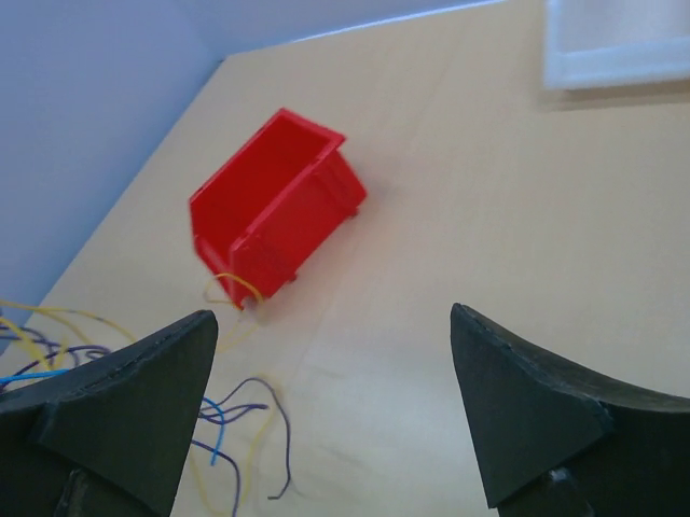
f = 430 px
Can you confirm the red plastic bin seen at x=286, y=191 lies to the right of the end effector? Yes or no? No
how far forward along the tool axis is the red plastic bin relative to the finger tips
(in meters) That'd be 0.203 meters.
